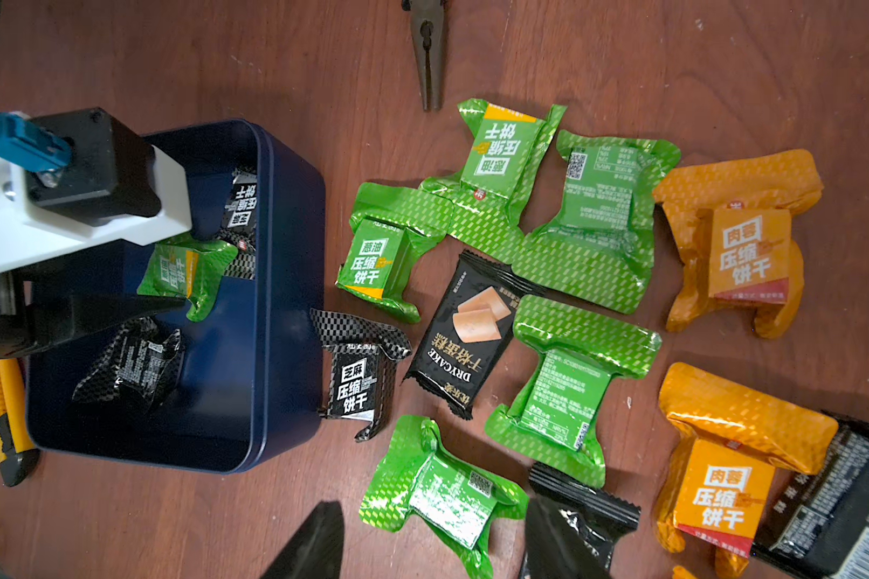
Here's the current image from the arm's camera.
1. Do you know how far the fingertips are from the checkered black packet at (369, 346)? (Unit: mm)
133 millimeters
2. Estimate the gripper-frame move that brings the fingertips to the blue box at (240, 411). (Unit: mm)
144 millimeters left, 82 millimeters down and 140 millimeters forward
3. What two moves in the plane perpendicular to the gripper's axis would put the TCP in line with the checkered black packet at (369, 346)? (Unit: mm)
44 millimeters left and 22 millimeters down
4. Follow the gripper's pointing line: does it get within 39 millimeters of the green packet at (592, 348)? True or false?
False
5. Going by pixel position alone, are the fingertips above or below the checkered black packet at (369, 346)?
Below
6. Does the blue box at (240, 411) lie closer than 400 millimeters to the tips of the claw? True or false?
True
